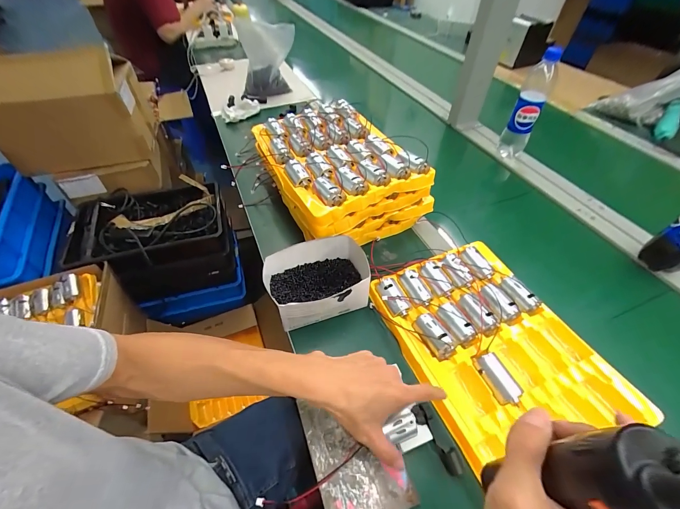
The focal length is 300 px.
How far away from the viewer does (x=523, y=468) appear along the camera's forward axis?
17.2cm

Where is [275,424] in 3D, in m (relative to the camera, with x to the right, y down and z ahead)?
(-0.111, 0.294, 0.520)

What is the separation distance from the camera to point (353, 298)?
453 mm

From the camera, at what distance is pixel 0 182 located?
869 mm

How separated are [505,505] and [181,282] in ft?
3.193

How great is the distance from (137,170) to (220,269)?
0.396 metres

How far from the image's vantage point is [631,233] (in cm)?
60.8

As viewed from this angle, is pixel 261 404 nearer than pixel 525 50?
Yes

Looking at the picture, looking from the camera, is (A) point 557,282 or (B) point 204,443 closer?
(B) point 204,443

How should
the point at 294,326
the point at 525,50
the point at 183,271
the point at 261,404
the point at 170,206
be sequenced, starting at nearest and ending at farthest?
1. the point at 294,326
2. the point at 261,404
3. the point at 183,271
4. the point at 170,206
5. the point at 525,50

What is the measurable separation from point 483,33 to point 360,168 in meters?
0.557

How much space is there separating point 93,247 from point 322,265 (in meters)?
0.737

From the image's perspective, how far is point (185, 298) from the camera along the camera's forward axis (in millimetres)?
1000

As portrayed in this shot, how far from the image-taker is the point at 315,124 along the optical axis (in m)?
0.648

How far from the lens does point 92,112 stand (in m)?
0.772

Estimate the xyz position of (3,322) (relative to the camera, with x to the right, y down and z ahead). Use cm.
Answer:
(-25.5, 5.2, 22.7)

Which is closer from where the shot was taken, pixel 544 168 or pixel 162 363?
pixel 162 363

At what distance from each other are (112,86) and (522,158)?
1048 millimetres

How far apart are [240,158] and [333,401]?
2.178 feet

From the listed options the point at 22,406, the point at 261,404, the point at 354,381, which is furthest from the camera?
the point at 261,404

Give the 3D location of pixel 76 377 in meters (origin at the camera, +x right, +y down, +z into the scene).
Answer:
(-0.228, 0.106, 0.261)

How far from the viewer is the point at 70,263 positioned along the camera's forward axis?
77.8 centimetres

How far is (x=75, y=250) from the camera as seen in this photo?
2.719 ft
